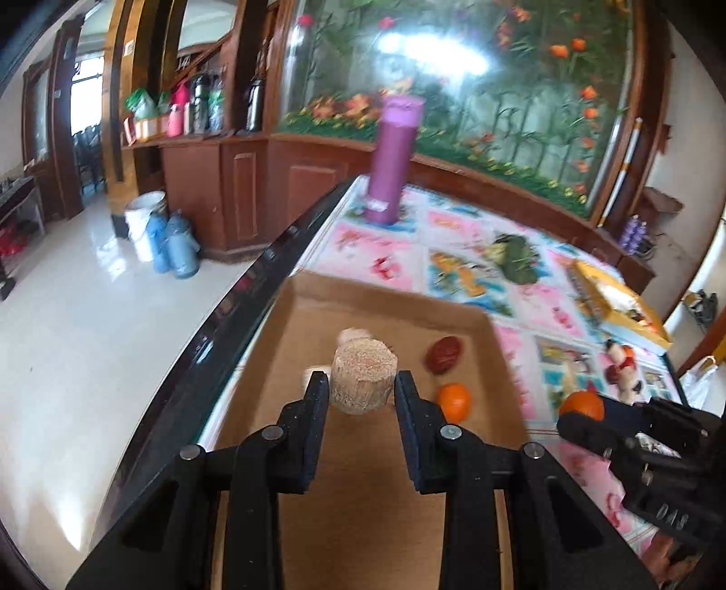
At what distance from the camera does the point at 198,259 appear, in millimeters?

Roughly 1367 mm.

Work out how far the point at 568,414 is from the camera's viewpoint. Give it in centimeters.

The camera is 11.3 cm from the point at 568,414.

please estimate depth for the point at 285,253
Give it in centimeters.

Maybe 33.6 cm.

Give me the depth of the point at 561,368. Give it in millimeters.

It's about 271 mm away.

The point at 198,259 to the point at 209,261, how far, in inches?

Just about 3.4 in.

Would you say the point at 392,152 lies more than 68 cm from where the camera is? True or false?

False.

